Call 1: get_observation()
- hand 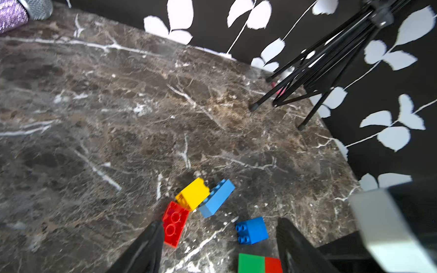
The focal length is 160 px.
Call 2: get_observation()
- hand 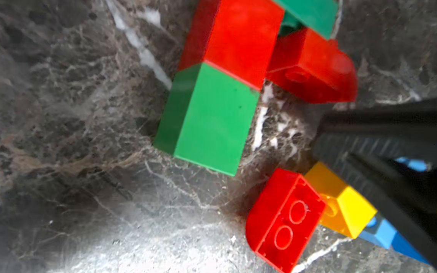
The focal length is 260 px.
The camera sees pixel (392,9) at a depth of 9 inches.
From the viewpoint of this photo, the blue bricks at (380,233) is 7 inches away.
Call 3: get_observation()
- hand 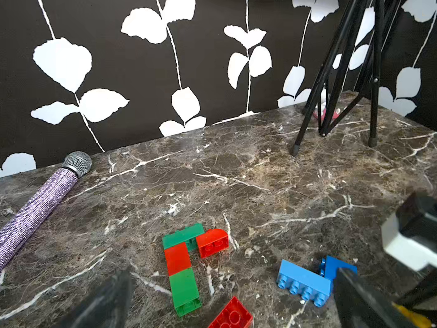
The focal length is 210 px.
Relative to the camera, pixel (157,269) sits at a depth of 13 inches.
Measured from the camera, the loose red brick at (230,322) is 10 inches away.
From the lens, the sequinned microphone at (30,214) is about 15 inches away.
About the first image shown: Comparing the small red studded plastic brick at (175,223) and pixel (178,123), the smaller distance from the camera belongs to the small red studded plastic brick at (175,223).
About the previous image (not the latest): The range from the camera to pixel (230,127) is 4 inches.
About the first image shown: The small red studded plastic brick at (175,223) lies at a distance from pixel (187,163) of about 4 inches.
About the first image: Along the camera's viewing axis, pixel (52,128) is 9 inches out.
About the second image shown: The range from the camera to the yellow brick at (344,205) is 6 inches.
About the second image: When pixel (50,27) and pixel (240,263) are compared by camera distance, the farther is pixel (240,263).
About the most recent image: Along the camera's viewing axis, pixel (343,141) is 21 inches out.
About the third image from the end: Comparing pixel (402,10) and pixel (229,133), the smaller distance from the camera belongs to pixel (229,133).
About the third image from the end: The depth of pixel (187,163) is 12 inches.
